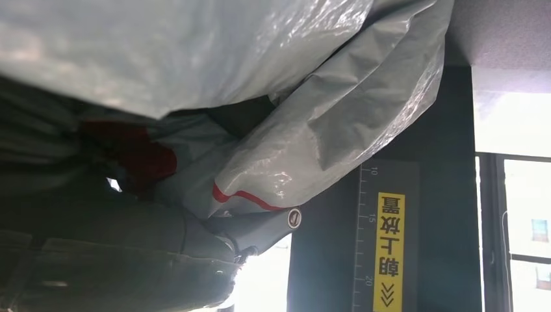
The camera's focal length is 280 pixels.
Say the depth of the point at 435,159. About 24.1 centimeters
Depth reading at the point at 331,238? About 23.6 centimeters
How far does the point at 462,107 lie from the point of view of this shot? About 24.9 centimeters
What's the range from the camera to the point at 358,240? About 23.3 centimeters
distance from camera to the point at 302,256? About 23.8 centimeters
